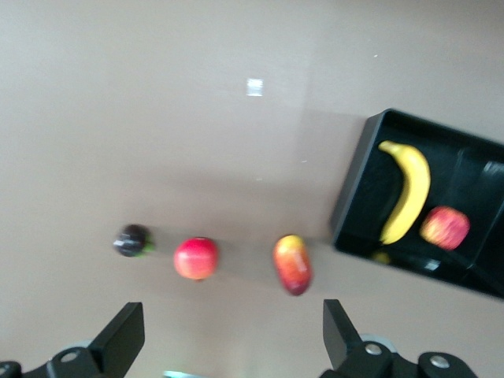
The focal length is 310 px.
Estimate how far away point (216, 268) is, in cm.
62.9
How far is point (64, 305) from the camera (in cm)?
67.0
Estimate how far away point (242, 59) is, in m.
0.54
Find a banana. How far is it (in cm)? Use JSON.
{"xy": [407, 191], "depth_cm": 54.7}
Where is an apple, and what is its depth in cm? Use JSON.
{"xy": [445, 228], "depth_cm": 53.3}
